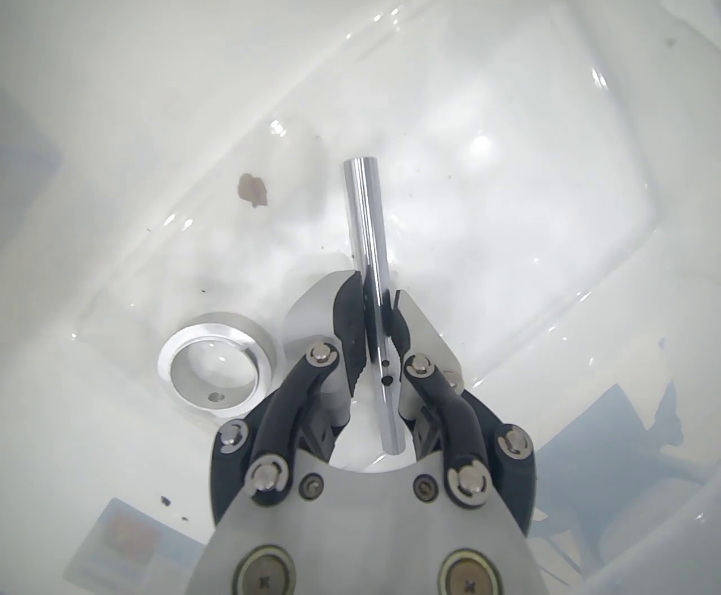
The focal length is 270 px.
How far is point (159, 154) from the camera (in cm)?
10.6
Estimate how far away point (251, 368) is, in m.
0.14
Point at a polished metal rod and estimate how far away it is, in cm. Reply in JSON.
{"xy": [363, 213], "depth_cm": 12.4}
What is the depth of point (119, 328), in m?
0.12
